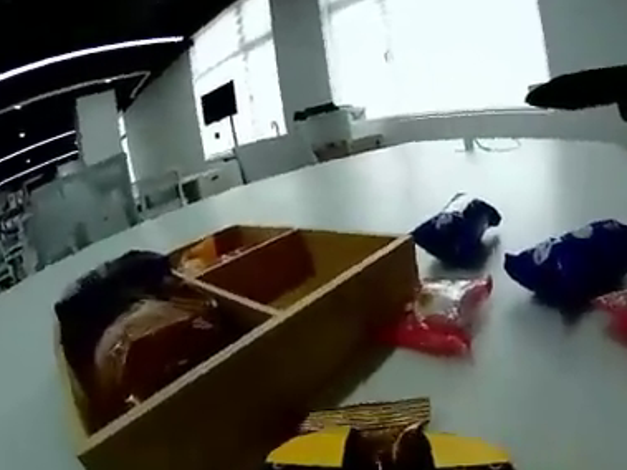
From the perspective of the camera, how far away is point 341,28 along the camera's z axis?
8.433 feet

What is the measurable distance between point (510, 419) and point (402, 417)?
46mm

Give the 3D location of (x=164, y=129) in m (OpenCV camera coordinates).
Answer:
(-2.442, -1.698, 5.059)

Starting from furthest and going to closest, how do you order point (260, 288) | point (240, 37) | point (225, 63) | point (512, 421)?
1. point (225, 63)
2. point (240, 37)
3. point (260, 288)
4. point (512, 421)

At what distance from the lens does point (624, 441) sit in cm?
7.1

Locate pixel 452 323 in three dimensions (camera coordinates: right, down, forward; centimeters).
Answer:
(7.1, 4.5, 16.4)

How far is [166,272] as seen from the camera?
0.20m

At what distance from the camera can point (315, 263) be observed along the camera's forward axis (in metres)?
0.27

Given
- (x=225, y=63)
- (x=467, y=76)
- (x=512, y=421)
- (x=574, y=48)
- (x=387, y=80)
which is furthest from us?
(x=225, y=63)

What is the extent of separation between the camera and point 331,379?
0.16m

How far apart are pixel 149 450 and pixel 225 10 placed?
4.35 meters

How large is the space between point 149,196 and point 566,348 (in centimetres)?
330.5

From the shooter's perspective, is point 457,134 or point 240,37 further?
point 240,37

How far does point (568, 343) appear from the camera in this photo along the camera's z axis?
13.5 centimetres

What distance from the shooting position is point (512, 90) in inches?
73.04

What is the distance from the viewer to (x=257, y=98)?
3.52 m

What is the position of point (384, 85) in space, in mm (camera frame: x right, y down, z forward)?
(508, -1182, 2502)

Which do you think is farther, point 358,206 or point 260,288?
point 358,206

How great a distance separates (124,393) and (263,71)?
3.70 m

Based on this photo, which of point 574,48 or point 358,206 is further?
point 574,48

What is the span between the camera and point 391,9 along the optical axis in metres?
2.21

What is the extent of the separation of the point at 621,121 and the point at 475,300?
2201 millimetres

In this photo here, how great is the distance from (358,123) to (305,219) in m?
2.10
